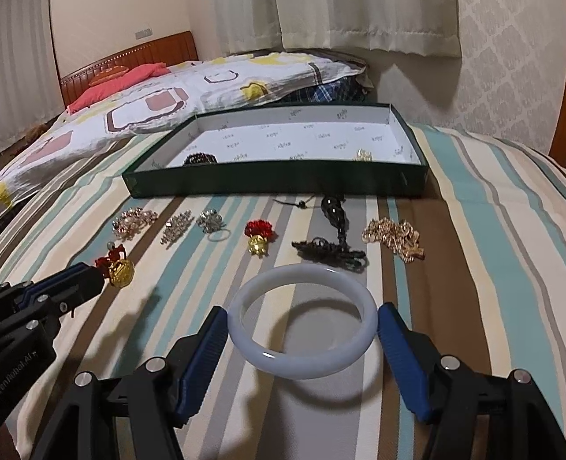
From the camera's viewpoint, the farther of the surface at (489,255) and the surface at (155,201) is the surface at (155,201).
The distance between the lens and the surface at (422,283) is 15.7 cm.
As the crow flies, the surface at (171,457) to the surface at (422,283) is 16.6 cm.
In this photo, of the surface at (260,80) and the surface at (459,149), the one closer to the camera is the surface at (459,149).
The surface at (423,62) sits 66.2 cm from the camera.
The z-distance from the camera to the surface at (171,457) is 3.9 cm.
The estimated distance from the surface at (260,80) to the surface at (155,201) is 65.6 cm.
